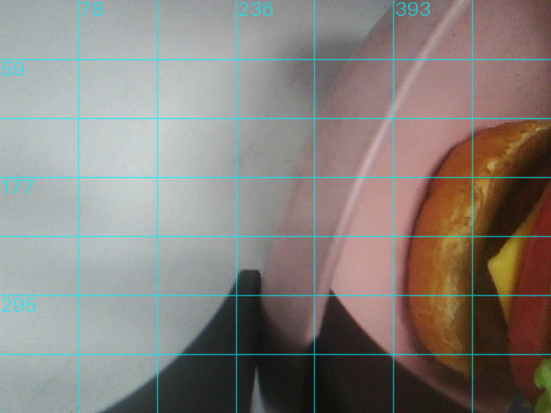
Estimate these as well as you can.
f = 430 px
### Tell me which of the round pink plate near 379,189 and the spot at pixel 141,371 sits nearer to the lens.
round pink plate near 379,189

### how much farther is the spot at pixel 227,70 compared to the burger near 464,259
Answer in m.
0.059

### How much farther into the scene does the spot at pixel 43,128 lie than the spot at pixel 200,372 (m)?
0.089

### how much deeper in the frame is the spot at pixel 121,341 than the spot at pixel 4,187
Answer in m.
0.038

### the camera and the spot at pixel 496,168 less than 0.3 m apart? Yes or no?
yes

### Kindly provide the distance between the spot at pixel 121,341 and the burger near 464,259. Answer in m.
0.149

